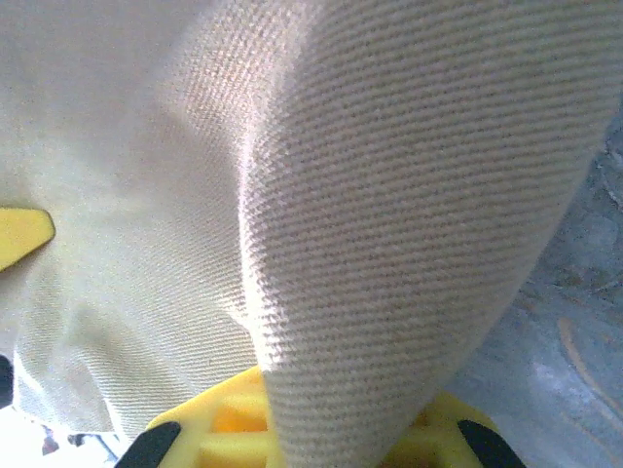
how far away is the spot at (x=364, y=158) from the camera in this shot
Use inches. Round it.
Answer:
Maybe 3 inches.
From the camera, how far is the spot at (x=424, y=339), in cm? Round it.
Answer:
The camera is 6 centimetres from the spot at (x=424, y=339).
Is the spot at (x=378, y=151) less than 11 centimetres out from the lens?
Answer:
Yes.
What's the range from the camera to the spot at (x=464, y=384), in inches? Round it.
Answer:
That's 5 inches.
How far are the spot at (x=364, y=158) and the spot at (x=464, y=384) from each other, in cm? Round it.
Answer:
Around 9 centimetres, point to point.
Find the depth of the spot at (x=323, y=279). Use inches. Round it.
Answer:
That's 3 inches.
